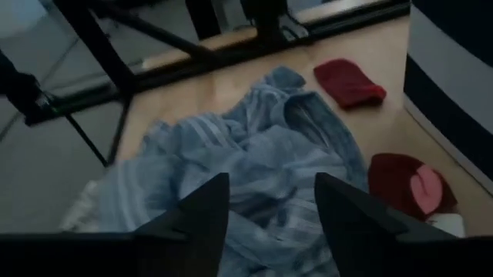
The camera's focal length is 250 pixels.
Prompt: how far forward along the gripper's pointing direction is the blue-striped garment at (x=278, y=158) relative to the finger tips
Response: 9.1cm

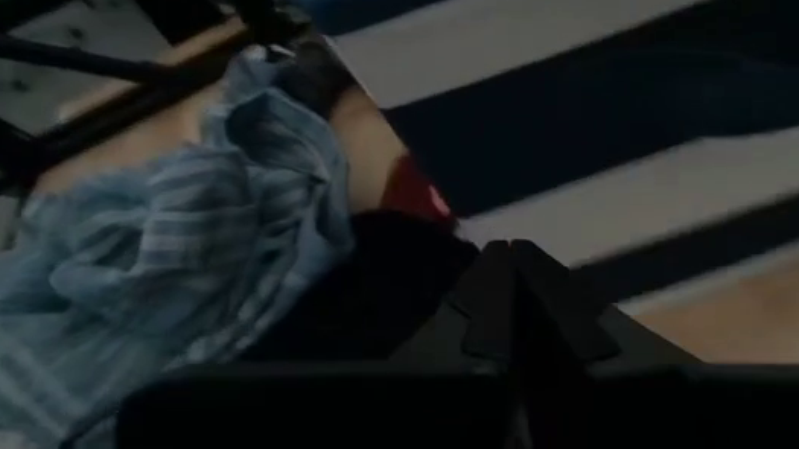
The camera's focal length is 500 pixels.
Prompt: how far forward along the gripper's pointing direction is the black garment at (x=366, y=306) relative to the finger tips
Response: 17.1cm

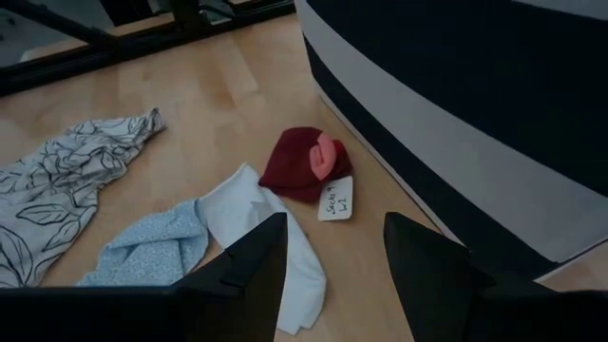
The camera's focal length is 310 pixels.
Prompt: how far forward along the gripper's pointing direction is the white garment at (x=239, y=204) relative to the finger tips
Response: 20.5cm

